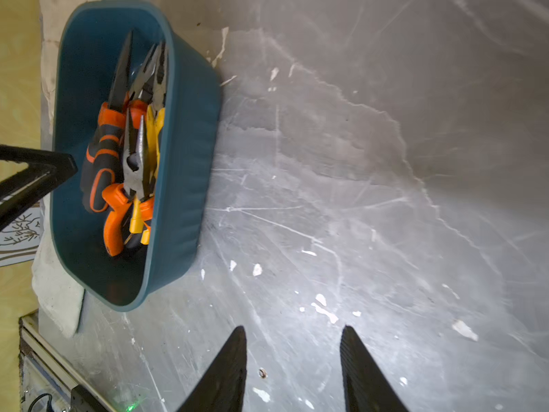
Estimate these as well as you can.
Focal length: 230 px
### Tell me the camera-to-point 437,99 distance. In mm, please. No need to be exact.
It's about 150 mm away.

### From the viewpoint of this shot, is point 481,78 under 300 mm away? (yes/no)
Yes

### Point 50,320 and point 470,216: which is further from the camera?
Point 50,320 is deeper.

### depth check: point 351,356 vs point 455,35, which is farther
I'd go with point 455,35.

